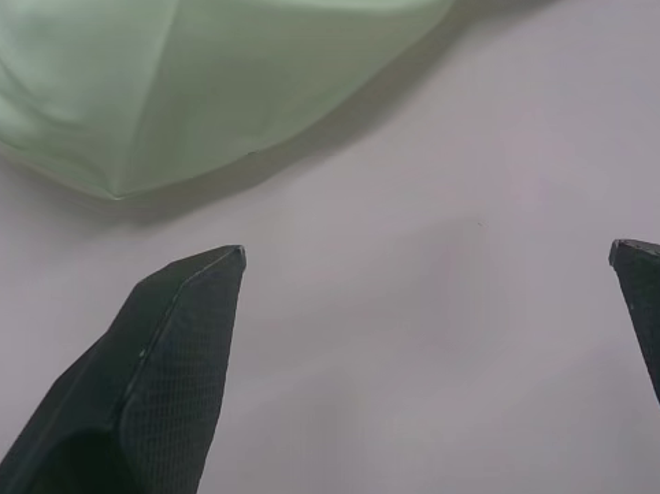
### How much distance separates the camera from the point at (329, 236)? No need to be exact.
0.17 m

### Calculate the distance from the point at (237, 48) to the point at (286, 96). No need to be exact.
0.02 m

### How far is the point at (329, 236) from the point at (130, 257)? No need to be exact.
0.07 m

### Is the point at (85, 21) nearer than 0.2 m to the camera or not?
yes

